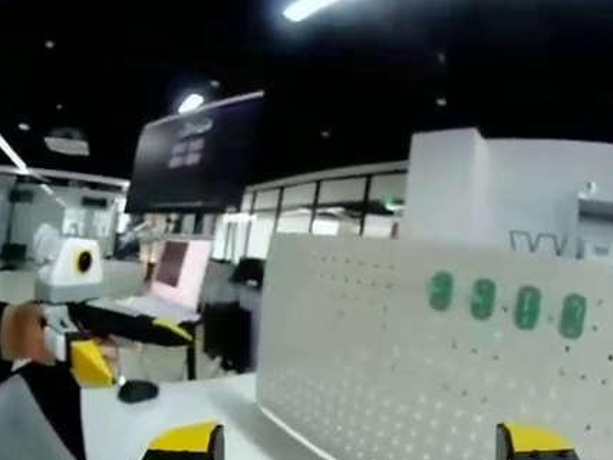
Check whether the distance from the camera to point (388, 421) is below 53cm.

yep

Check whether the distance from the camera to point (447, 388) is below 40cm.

yep

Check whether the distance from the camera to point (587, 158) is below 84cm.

nope

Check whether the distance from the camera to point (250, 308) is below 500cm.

yep

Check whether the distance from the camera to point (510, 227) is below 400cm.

yep

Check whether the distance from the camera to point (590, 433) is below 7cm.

nope

